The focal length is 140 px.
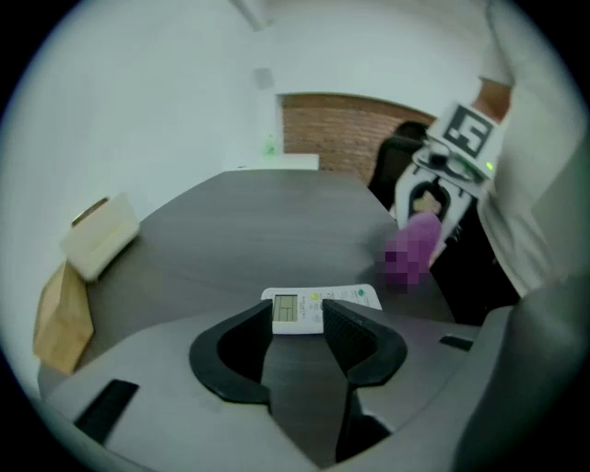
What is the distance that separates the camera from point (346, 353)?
0.065m

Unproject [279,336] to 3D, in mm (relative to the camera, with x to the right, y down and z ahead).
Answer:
(-18, 111, 128)

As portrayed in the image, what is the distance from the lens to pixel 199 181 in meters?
0.613

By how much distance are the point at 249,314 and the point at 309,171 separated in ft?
2.344

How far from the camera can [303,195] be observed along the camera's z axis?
0.421 metres

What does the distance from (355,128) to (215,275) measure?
5.795 feet

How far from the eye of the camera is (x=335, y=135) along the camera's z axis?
1.315 meters

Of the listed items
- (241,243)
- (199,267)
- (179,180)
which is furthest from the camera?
(179,180)

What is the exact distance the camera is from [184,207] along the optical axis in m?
0.390

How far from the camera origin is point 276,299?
0.145 meters

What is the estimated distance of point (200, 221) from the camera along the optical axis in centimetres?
31.6

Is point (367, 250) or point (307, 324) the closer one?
point (307, 324)

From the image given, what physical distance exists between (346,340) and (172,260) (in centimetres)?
30.1

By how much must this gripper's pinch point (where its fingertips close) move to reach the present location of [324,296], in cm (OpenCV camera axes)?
(2.2, 1.7, 3.5)

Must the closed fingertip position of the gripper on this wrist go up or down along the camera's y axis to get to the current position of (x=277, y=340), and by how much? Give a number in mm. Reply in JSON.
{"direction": "down", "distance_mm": 60}

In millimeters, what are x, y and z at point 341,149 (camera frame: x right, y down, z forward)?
(493, -924, 1364)

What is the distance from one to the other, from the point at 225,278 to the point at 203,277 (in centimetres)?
3.9

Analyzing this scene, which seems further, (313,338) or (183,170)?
(183,170)

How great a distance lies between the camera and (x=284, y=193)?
17.41 inches

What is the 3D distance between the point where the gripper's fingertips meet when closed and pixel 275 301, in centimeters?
5.0

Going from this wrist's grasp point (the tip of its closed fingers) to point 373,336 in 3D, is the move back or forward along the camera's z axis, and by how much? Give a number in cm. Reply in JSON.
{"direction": "back", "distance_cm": 6.1}

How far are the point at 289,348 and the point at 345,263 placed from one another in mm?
141

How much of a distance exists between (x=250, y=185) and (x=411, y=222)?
53.1cm

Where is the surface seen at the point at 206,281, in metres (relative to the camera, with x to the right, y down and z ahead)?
(-0.136, 0.073, 0.180)

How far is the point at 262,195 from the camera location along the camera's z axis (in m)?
0.429

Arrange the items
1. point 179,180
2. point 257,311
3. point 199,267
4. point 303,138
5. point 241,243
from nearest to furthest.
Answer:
point 257,311
point 199,267
point 241,243
point 179,180
point 303,138

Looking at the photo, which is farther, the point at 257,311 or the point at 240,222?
the point at 240,222
